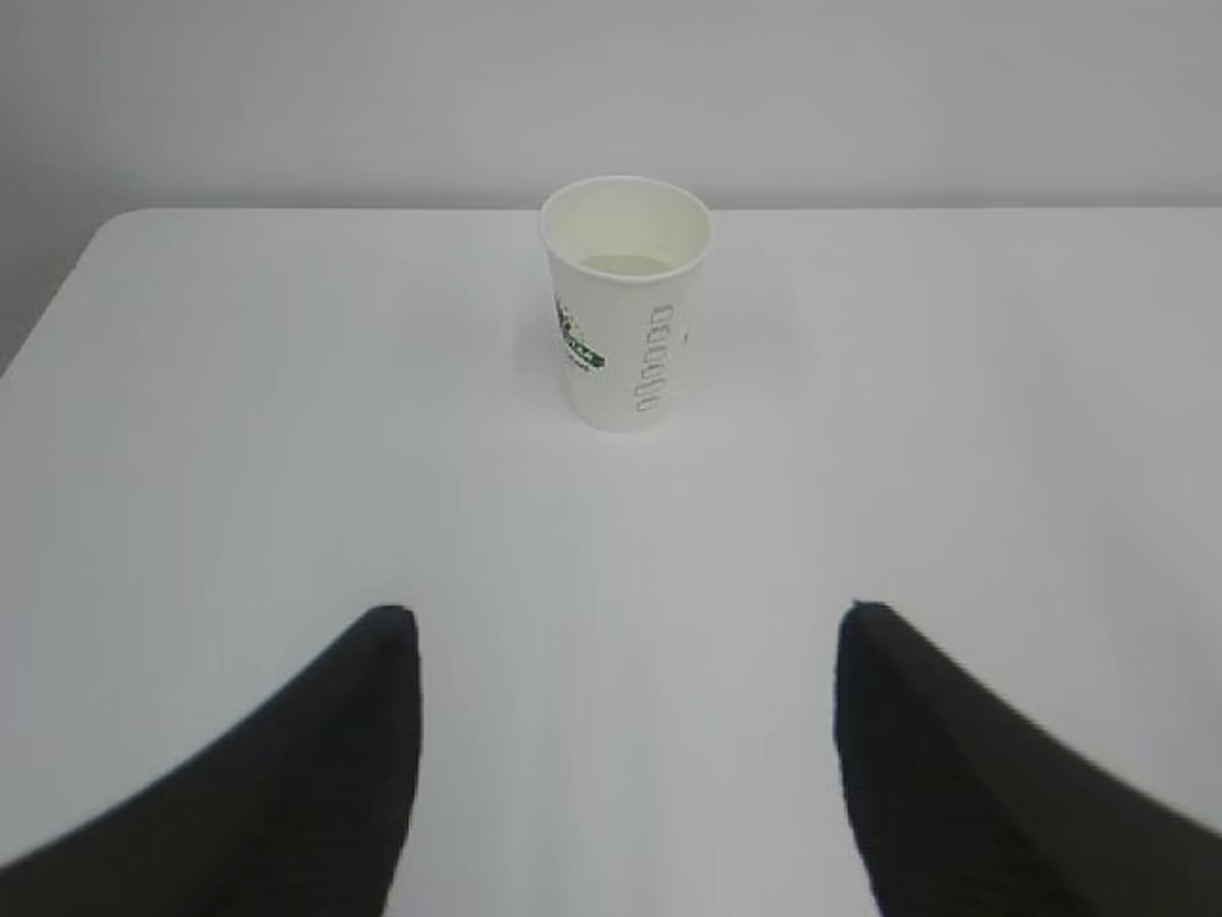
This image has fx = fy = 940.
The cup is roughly 2.7 in across.
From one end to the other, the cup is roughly 5.1 in.
